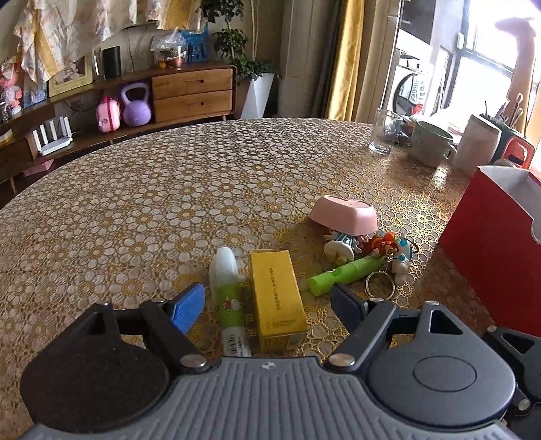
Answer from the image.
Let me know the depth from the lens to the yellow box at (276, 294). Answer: approximately 16.4 centimetres
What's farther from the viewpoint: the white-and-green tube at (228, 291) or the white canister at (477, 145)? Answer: the white canister
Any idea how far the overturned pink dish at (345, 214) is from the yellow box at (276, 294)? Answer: approximately 10.8 centimetres
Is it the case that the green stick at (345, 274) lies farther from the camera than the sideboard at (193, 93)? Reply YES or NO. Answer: NO
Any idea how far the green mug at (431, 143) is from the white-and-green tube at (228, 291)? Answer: approximately 44.2 centimetres
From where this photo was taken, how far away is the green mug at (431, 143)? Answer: approximately 38.6 centimetres
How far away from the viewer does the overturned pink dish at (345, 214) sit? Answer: approximately 22.8 centimetres
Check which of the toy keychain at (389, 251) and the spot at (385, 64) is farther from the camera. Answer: the spot at (385, 64)
